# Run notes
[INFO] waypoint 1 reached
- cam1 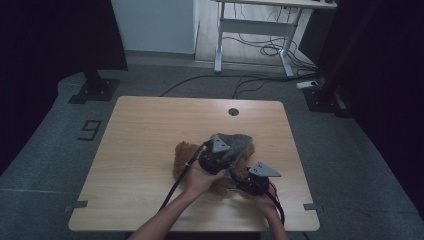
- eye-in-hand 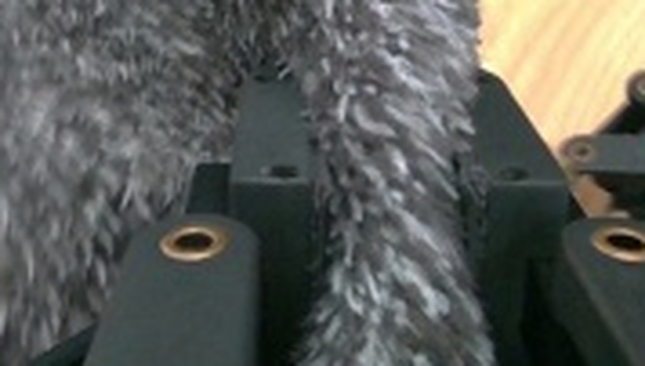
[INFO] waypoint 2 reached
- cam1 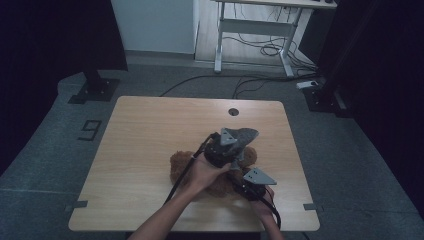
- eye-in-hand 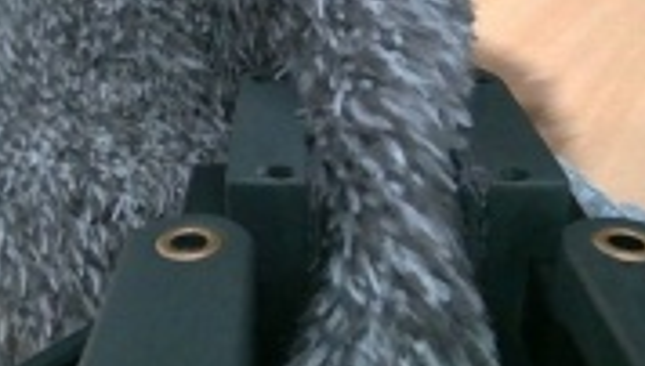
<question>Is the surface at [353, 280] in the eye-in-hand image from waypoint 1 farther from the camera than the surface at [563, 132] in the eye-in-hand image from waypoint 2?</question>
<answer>No</answer>
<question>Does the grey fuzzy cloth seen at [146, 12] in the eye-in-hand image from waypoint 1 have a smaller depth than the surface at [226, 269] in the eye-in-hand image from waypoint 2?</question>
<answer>No</answer>
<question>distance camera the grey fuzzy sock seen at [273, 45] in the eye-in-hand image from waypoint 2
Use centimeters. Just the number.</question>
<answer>10</answer>
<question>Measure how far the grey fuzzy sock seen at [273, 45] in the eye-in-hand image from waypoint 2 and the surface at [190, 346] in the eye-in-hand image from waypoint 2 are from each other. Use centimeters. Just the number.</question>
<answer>5</answer>
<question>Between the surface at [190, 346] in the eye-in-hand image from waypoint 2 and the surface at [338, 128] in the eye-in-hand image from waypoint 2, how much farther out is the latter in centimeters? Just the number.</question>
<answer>3</answer>
